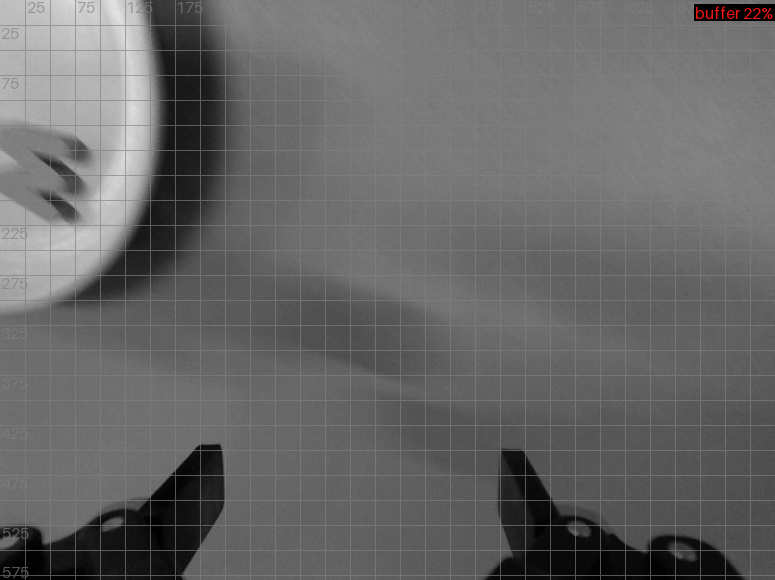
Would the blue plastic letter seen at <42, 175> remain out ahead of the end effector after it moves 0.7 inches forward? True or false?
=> true
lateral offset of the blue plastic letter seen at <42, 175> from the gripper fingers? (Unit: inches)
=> 5.3 inches to the left
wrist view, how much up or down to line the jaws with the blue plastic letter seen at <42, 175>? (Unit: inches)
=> 4.3 inches up
